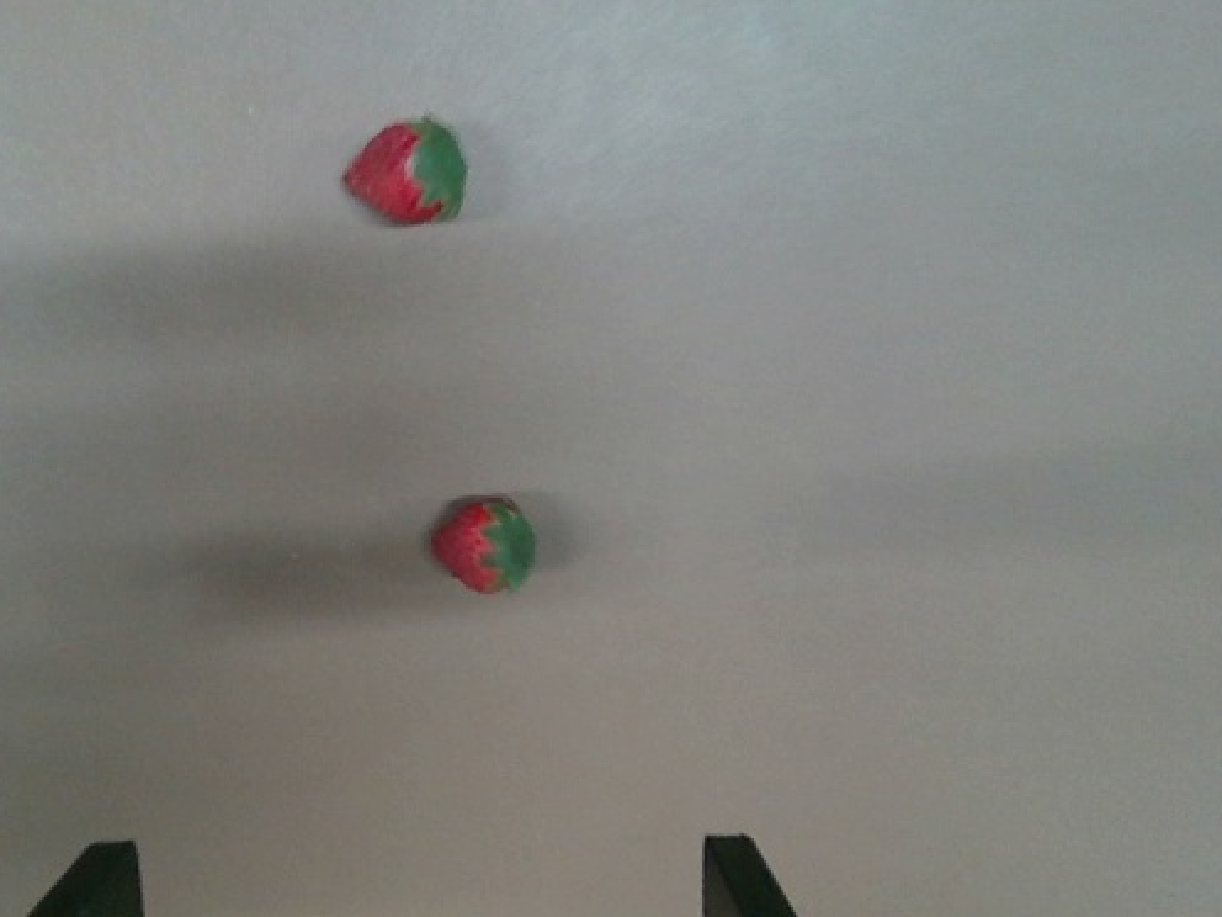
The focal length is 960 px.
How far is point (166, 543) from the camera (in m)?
0.337
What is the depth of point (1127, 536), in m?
0.333
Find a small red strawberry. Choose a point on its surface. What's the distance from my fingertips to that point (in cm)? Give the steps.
Where the fingertips would meet: pixel (423, 854), depth ≈ 16.4 cm
Small red strawberry: pixel (407, 176), depth ≈ 27.4 cm
Ahead = object depth - fingertip depth = 27.4 - 16.4 = 11.0 cm
Right of the fingertips ≈ -1.2 cm
Down from the fingertips ≈ -15.5 cm
Total distance = sqrt(ahead^2 + right^2 + down^2) = sqrt(11.0^2 + (-1.2)^2 + (-15.5)^2) = 19.0 cm
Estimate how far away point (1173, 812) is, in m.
0.371
